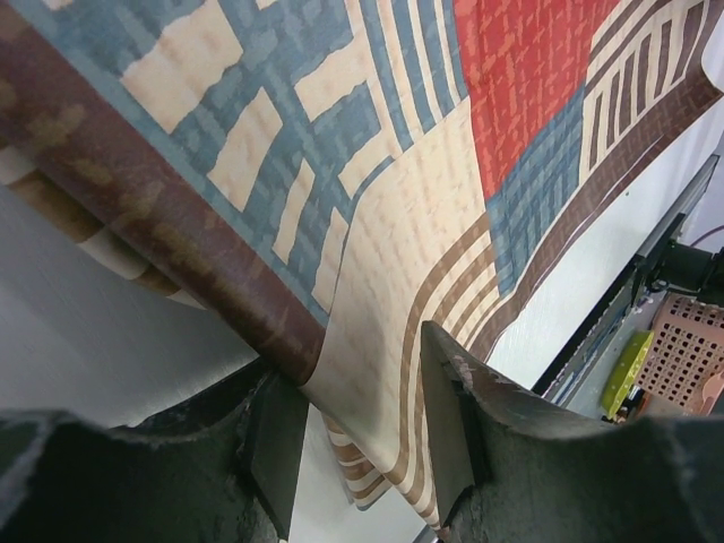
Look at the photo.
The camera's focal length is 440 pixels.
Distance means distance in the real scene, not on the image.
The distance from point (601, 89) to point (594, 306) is 0.339 meters.
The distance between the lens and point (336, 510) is 0.221 meters.
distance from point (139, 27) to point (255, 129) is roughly 0.031 meters
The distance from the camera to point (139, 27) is 0.080 meters.
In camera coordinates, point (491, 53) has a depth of 0.169 meters.
